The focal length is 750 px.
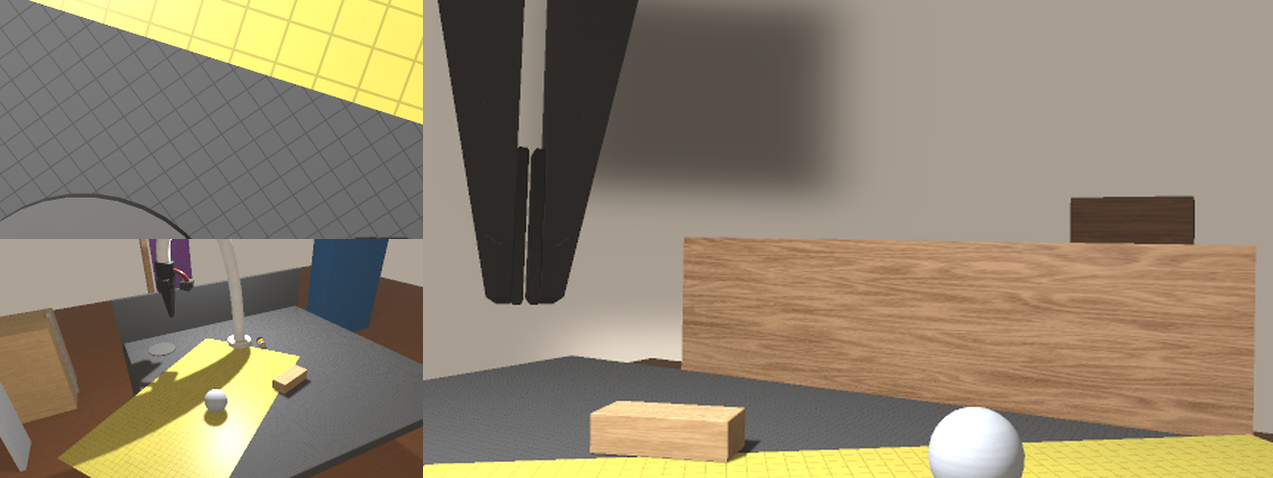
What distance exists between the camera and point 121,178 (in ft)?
0.884

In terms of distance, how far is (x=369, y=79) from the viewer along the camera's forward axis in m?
0.256

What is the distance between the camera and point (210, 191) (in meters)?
0.269

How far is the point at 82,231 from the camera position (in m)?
0.270

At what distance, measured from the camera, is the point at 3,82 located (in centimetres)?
26.3

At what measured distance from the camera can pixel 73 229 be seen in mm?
270

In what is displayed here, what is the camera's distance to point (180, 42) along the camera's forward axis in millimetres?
256

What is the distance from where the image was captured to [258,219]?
27.1cm
